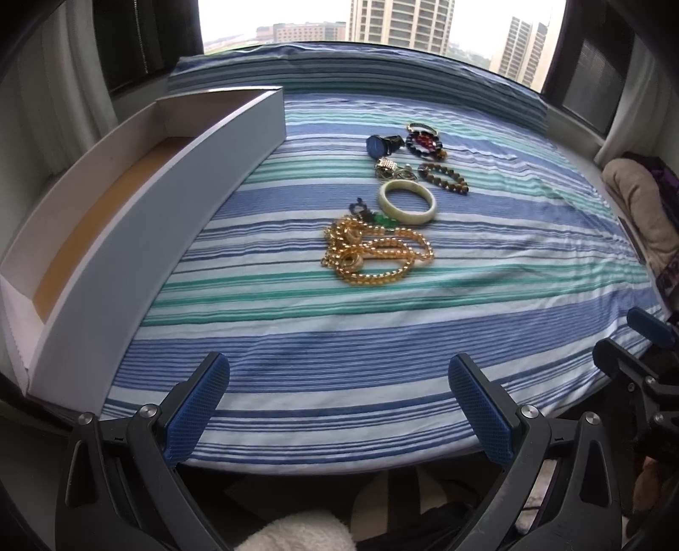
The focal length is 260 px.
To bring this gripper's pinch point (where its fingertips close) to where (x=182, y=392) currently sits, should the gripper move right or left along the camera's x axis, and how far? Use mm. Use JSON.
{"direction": "left", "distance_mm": 55}

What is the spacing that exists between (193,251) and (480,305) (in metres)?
0.319

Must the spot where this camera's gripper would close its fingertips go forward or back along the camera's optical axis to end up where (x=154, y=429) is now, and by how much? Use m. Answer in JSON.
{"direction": "back", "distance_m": 0.074}

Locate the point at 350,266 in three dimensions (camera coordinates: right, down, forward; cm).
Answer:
(1.3, -1.3, 25.5)

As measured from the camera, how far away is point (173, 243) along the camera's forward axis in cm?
24.1

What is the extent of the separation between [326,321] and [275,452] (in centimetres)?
12.1

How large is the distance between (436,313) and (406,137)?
0.337 m

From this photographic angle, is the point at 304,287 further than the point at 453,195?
No

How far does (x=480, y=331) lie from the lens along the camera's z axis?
0.755 ft

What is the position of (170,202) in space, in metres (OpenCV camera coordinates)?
(-0.167, -0.078, 0.217)

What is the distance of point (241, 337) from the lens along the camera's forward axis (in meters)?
0.218

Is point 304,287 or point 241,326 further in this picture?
point 304,287

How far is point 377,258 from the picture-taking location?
272 millimetres

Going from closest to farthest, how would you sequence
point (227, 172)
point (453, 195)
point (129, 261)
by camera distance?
1. point (129, 261)
2. point (227, 172)
3. point (453, 195)

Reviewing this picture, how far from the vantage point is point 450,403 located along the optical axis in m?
0.193

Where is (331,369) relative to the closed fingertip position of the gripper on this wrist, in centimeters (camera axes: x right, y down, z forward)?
(-0.5, 3.9, 7.8)

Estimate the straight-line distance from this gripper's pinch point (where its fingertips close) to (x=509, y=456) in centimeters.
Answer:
9.6

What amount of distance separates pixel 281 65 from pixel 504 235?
25.12 inches

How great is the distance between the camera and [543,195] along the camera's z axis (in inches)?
14.48

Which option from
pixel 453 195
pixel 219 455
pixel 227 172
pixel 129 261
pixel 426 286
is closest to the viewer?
pixel 219 455

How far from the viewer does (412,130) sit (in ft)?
1.440

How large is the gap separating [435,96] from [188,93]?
62.2 centimetres

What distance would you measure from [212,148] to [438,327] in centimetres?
30.4

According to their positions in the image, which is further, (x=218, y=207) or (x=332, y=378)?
(x=218, y=207)

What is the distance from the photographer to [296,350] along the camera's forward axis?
0.705 feet

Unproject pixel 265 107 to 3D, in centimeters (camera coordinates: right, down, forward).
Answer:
(-10.1, -24.5, 30.3)

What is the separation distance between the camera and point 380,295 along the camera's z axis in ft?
0.805
